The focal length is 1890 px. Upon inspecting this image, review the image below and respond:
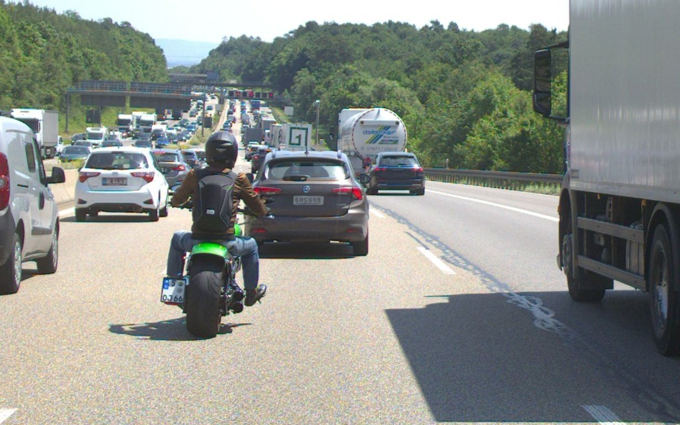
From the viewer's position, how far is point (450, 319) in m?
17.3

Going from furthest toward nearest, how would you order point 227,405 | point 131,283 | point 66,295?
point 131,283 → point 66,295 → point 227,405

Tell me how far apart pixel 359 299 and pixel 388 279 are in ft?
10.3

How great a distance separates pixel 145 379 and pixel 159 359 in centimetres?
113

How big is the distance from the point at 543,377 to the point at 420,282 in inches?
350

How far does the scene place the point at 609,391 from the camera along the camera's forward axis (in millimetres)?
12261

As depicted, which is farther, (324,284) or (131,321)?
(324,284)

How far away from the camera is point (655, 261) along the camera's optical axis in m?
15.4

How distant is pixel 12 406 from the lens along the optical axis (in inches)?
448

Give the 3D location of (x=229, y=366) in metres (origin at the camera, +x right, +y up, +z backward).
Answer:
(-0.77, -1.08, -13.31)

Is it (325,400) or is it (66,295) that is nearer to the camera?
(325,400)

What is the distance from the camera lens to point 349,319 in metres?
17.1

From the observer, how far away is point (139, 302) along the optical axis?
18.8 metres

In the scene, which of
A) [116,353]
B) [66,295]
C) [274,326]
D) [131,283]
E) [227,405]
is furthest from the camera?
[131,283]

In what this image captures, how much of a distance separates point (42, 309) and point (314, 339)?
3.59 meters

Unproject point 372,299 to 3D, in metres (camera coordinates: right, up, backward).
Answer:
(0.33, -0.88, -19.26)

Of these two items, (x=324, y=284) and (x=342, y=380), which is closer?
(x=342, y=380)

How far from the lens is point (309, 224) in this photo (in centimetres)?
2518

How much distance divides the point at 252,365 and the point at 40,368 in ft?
4.87

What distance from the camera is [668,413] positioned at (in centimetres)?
1127

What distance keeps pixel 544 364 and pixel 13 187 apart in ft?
22.4

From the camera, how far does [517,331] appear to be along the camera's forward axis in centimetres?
1614

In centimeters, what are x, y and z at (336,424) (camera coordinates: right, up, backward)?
(-2, -118, -1064)
